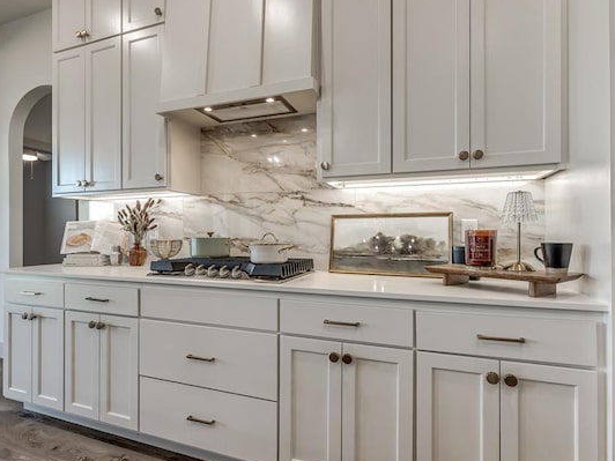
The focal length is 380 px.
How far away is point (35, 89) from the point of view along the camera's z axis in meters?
3.15

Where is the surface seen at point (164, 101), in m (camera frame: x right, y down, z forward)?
(-0.84, -0.76, 2.18)

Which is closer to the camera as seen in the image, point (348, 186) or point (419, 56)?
point (419, 56)

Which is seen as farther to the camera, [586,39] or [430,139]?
[430,139]

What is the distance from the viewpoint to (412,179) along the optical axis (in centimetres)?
196

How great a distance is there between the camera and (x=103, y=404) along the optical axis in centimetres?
200

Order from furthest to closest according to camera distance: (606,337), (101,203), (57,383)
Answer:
(101,203) → (57,383) → (606,337)

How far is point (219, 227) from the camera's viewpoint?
2.60 metres

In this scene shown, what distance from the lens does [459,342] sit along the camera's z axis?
57.0 inches

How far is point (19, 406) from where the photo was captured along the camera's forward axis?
2433 millimetres

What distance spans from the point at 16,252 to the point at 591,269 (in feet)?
13.5

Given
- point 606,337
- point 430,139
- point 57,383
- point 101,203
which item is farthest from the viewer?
point 101,203

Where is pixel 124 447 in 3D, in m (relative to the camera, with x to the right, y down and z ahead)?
(-0.99, 1.18, 1.98)

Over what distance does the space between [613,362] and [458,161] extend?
36.5 inches

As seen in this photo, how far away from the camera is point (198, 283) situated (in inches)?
70.6

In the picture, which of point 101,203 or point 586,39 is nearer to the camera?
point 586,39

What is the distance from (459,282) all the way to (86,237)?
2.45 meters

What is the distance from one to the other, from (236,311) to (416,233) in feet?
3.48

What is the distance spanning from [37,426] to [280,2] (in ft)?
9.16

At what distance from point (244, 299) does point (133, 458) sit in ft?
3.48

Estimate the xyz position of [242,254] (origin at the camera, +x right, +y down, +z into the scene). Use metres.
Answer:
(-0.44, 0.16, 2.52)

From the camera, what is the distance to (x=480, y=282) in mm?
1836

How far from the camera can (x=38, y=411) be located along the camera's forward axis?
232 centimetres
